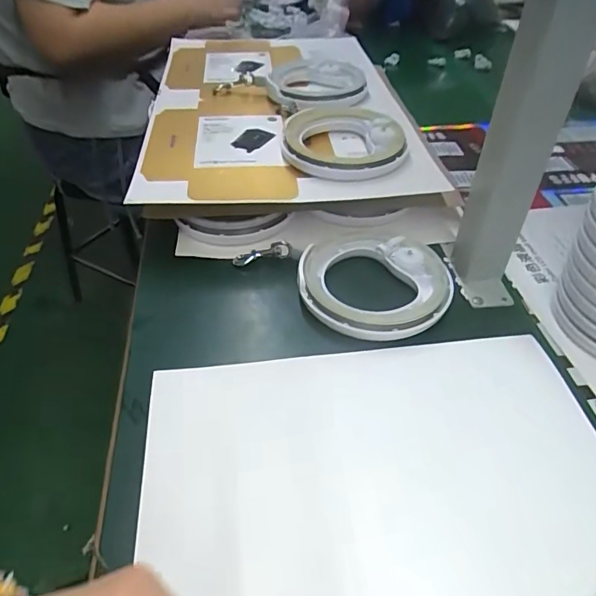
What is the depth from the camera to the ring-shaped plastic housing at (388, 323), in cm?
42.3
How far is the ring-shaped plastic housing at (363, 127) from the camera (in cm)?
51.3
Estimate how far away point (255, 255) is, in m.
0.46
